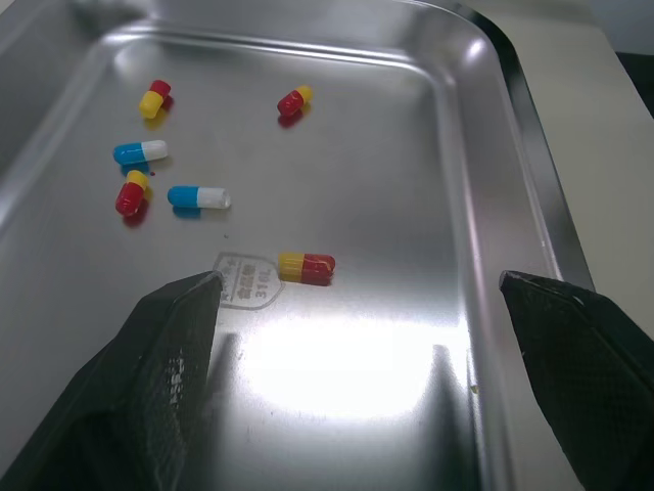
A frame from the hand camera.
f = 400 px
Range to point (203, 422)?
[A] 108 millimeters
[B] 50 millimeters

[A]

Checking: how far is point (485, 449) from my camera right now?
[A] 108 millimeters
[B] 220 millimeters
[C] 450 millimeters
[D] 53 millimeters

[A]

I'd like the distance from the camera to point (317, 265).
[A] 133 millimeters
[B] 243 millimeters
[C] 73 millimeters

[A]

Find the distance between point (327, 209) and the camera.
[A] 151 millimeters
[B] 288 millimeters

[A]

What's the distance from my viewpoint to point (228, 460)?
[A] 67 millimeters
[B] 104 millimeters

[B]

